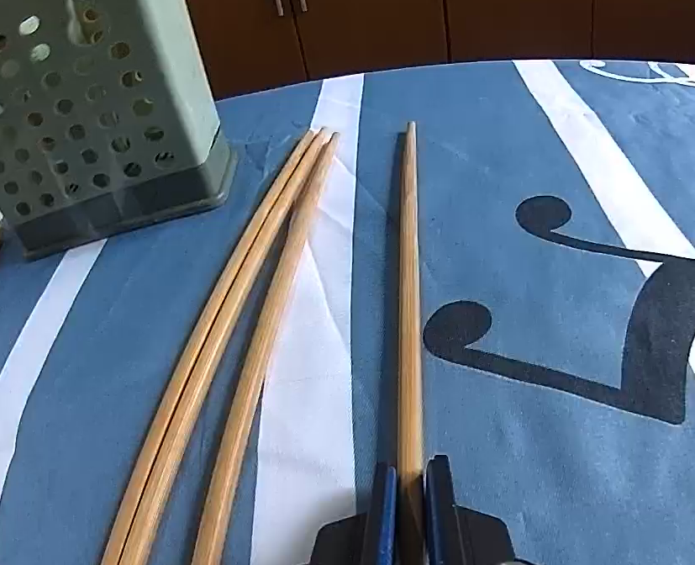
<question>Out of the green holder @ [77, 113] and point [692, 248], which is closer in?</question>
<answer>Point [692, 248]</answer>
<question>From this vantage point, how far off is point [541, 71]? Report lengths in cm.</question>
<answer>Approx. 32.0 centimeters</answer>
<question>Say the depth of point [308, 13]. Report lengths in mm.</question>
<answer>Approx. 1236 millimeters</answer>
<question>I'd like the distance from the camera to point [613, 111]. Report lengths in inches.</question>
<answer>Approx. 10.5 inches</answer>
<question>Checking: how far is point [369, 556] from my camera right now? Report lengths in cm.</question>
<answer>Approx. 7.9 centimeters</answer>
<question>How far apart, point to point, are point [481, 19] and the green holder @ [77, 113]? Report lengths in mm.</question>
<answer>Approx. 1306 millimeters</answer>
